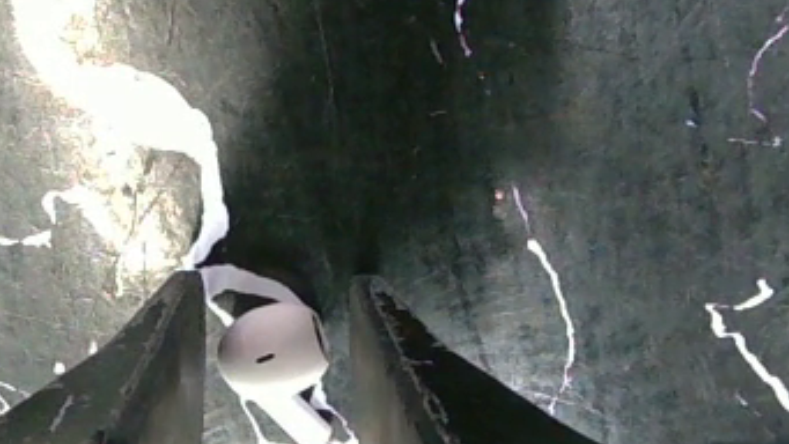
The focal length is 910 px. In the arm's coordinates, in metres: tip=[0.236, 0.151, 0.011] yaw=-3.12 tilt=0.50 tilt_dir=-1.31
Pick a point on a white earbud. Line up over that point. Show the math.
White earbud: at (269, 354)
Where the gripper would land: (274, 285)
Error right in the picture ≈ 0.000 m
Error up in the picture ≈ -0.010 m
Picture right, in the arm's axes = (cos(yaw), sin(yaw)) = (cos(-3.12), sin(-3.12)) = (-1.000, -0.022)
Picture up, in the arm's axes = (-sin(yaw), cos(yaw)) = (0.022, -1.000)
Move = error right * picture right + error up * picture up = 0.000 * (-1.000, -0.022) + (-0.010) * (0.022, -1.000) = (0.000, 0.010) m
New position = tip + move = (0.236, 0.151) + (0.000, 0.010) = (0.236, 0.161) m
Length of the move = sqrt(0.000^2 + 0.010^2) = 0.010 m
Lined up already (within 0.02 m)? 0.010 < 0.02, so yes
